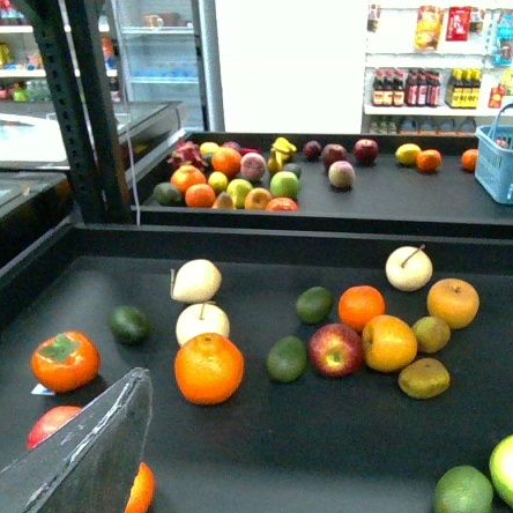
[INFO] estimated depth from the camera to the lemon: 201 centimetres
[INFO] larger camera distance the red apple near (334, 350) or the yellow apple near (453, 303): the yellow apple
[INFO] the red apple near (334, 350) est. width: 8 centimetres
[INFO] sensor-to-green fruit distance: 49 centimetres
